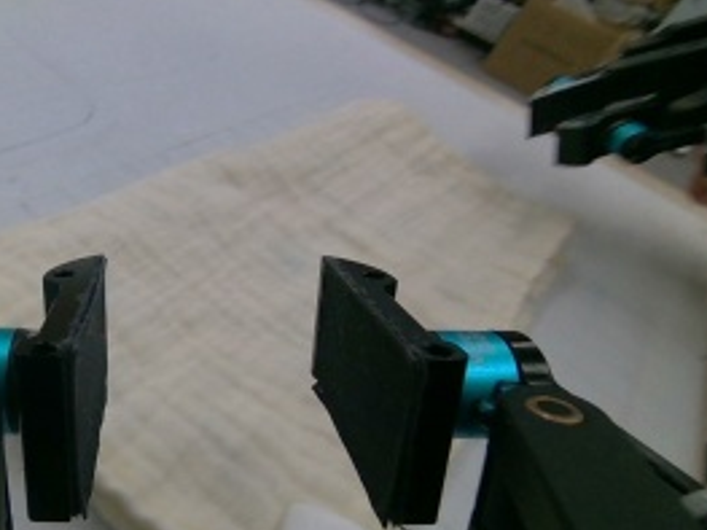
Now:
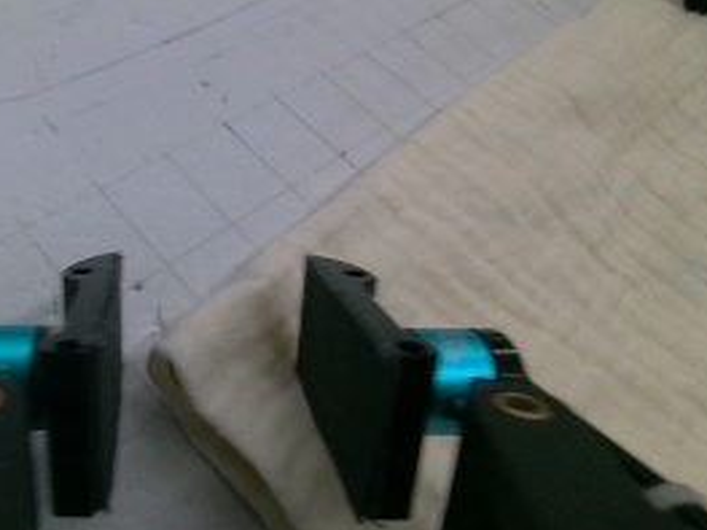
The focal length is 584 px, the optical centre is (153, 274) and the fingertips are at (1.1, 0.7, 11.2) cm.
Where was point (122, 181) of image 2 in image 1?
out of view
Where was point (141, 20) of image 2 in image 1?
out of view
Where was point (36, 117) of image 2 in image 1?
out of view
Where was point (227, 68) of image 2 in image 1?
[29, 172]
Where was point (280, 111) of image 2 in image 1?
[62, 198]
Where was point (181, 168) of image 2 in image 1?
out of view
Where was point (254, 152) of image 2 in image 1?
[40, 220]
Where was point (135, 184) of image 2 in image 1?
out of view
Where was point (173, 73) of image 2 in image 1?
out of view
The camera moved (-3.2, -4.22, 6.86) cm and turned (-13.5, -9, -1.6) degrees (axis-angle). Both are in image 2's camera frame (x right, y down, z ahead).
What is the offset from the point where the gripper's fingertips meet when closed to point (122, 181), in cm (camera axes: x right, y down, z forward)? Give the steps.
Same point in image 1: out of view, so can't triangulate
Depth ≈ 13.2 cm
Right of the camera = (x − centre x) × depth / focal length = (122 − 153) × 13.2 / 584 = -0.7 cm
Down from the camera = (y − centre y) × depth / focal length = (181 − 274) × 13.2 / 584 = -2.1 cm
From the fingertips = (right, down, depth) − fingertips = (-0.7, -2.1, 13.2) − (1.1, 0.7, 11.2) = (-1.8, -2.8, 2.0) cm
If I closed now, would that point be between the fingertips? no
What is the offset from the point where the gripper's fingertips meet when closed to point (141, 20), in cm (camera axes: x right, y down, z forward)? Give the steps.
Same point in image 1: out of view, so can't triangulate
Depth ≈ 16.3 cm
Right of the camera = (x − centre x) × depth / focal length = (141 − 153) × 16.3 / 584 = -0.3 cm
Down from the camera = (y − centre y) × depth / focal length = (20 − 274) × 16.3 / 584 = -7.1 cm
From the fingertips = (right, down, depth) − fingertips = (-0.3, -7.1, 16.3) − (1.1, 0.7, 11.2) = (-1.4, -7.8, 5.1) cm
If I closed now, would that point be between the fingertips? no
